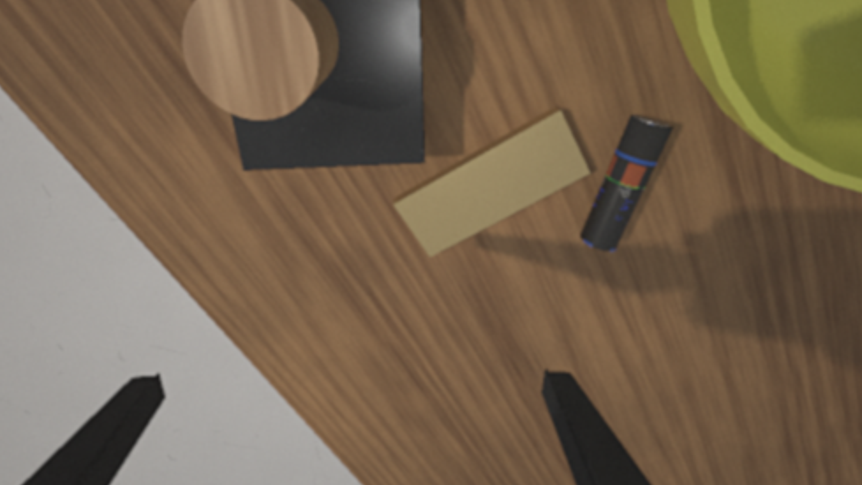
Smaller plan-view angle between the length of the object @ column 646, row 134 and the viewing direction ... 18°
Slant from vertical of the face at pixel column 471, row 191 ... 90°
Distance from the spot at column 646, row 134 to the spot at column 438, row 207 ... 3.0 inches
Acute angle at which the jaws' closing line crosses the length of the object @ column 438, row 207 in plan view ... 32°
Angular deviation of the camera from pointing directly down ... 30°
